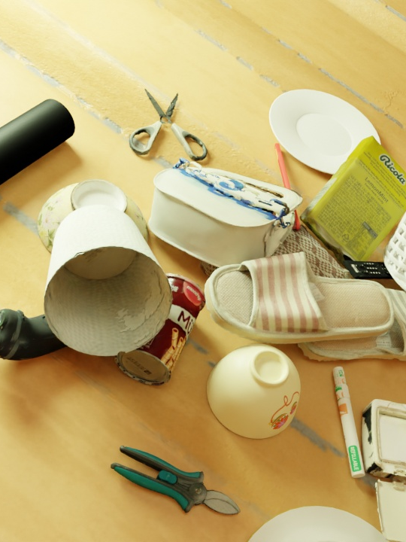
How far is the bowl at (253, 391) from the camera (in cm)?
83.6
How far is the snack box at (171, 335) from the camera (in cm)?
83.6
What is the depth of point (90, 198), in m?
0.878
